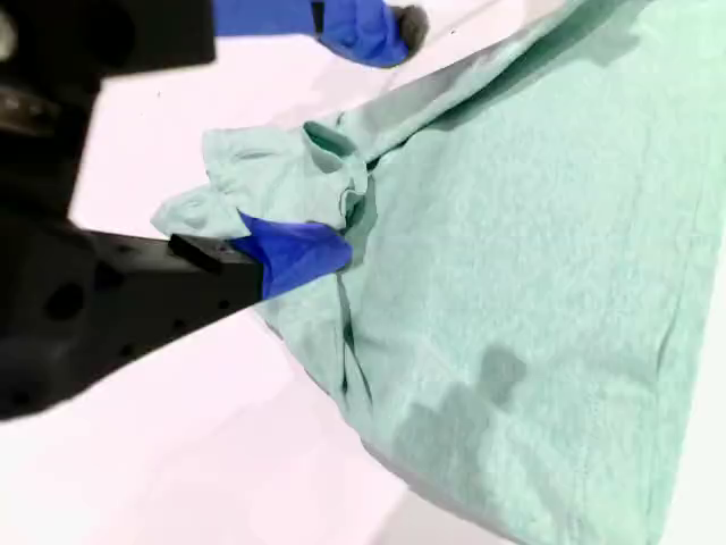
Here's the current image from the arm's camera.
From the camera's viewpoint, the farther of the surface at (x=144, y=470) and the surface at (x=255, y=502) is the surface at (x=144, y=470).
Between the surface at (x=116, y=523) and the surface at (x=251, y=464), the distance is 8.0 cm.
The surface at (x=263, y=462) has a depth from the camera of 19.6 cm.
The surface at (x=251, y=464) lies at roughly 19.9 cm from the camera.
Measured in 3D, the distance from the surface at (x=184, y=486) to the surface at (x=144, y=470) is 3.0 cm.
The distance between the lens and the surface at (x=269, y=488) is 18.9 cm.
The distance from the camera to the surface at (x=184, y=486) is 21.2 cm.
